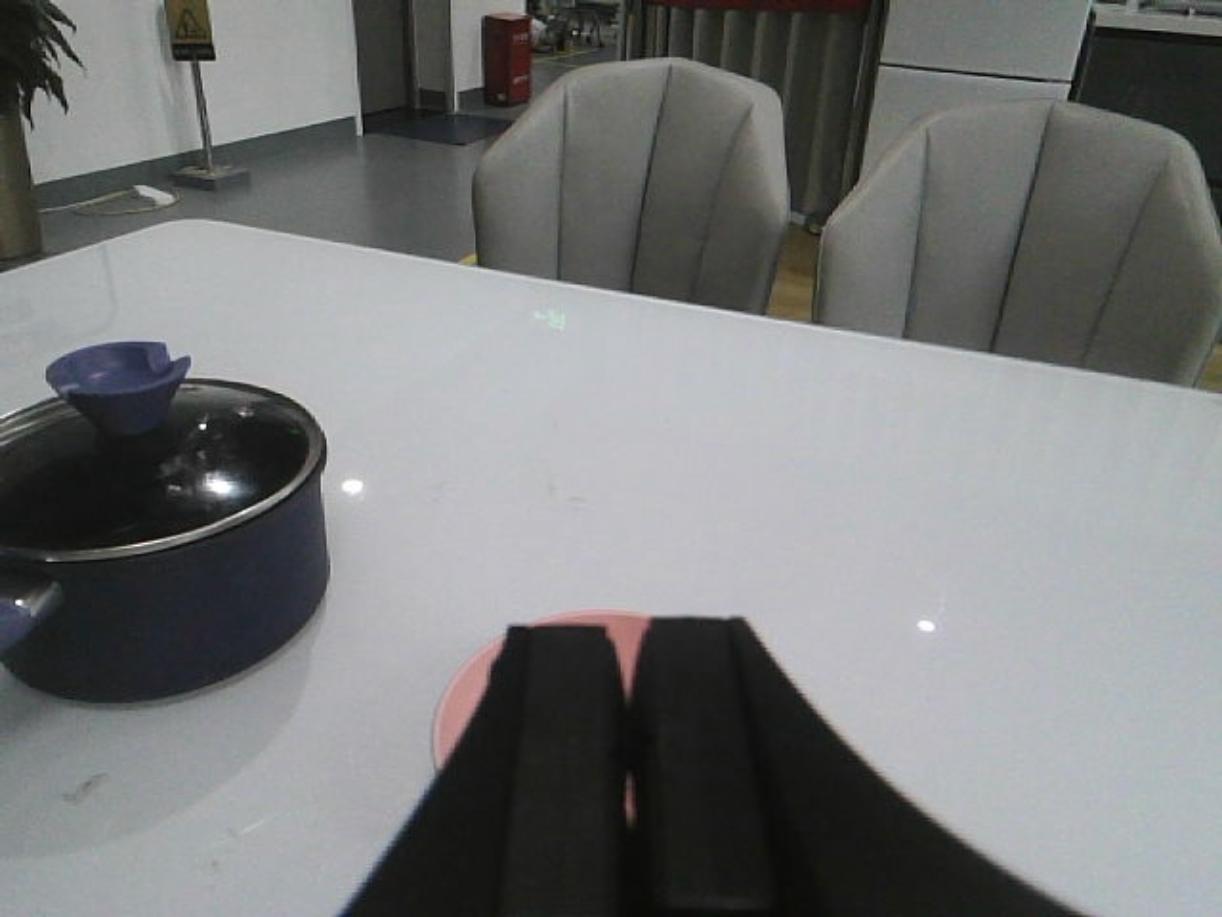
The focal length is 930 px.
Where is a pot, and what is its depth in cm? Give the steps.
Position in the image: (163, 533)
Edges: (164, 348), (164, 696)
Size in the image = 696 - 348 = 348 px
Physical size ≈ 16.5 cm
Distance = focal length · physical size / size in the image = 930 · 16.5 / 348 = 44.1 cm
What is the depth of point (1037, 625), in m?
0.516
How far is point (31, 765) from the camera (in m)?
0.415
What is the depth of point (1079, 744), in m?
0.441
